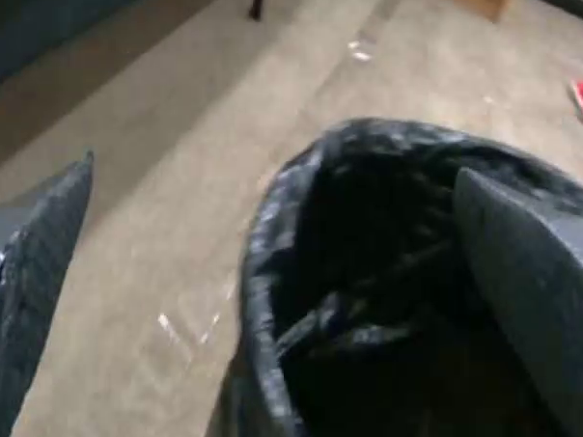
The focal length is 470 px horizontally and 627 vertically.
Estimate the distance from the camera to the black bag at x=353, y=290.
[a] 361 mm [b] 240 mm
=> a
Which is nearer in depth, point x=382, y=370 or point x=106, y=366?
[a] point x=382, y=370 [b] point x=106, y=366
=> a
Can you tell how far point x=274, y=271 is from the camera?
[a] 105 mm [b] 225 mm
=> b
Does point x=96, y=226 sit beyond the 800 mm mark from the camera?
[a] No [b] Yes
=> a
How far is point x=387, y=296 from where the picture was taken?
[a] 77 mm [b] 366 mm [c] 799 mm [d] 168 mm
=> b
What's the depth of point x=360, y=323 in this frame?
[a] 188 mm [b] 378 mm [c] 761 mm [d] 1531 mm
=> b
